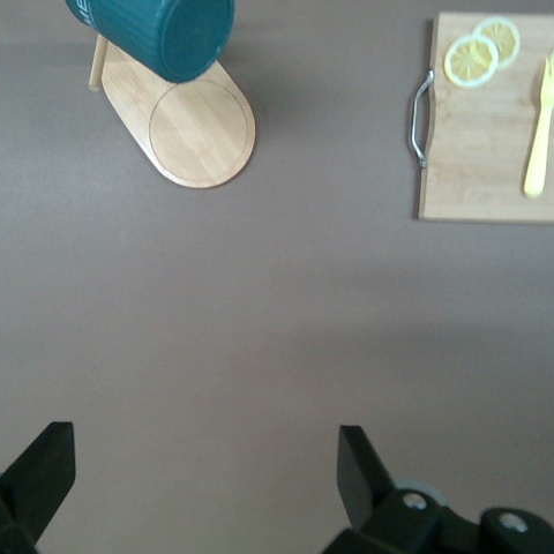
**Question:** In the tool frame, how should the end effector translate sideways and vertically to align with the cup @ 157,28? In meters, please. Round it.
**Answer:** 0.04 m left; 0.21 m up

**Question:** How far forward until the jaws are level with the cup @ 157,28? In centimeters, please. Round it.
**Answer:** 13 cm

